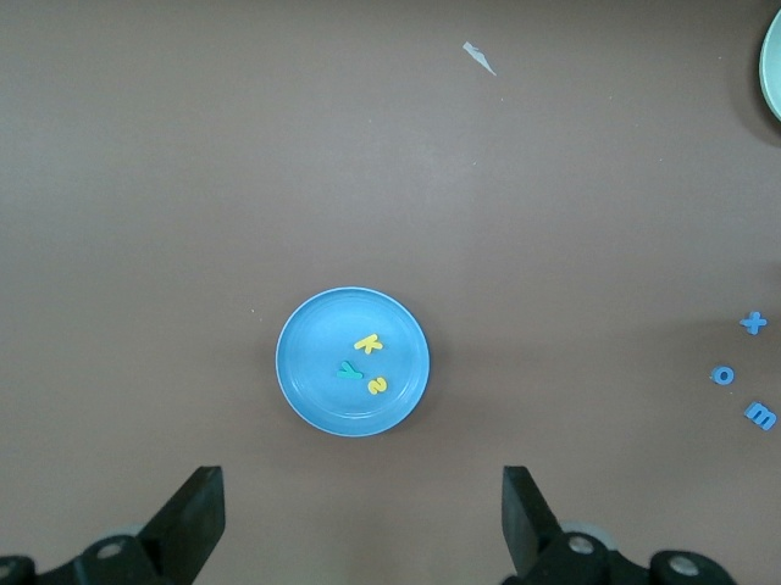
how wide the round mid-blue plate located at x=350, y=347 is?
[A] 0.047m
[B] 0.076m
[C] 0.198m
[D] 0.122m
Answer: [C]
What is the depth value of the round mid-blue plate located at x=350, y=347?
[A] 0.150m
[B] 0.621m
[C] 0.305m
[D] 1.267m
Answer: [B]
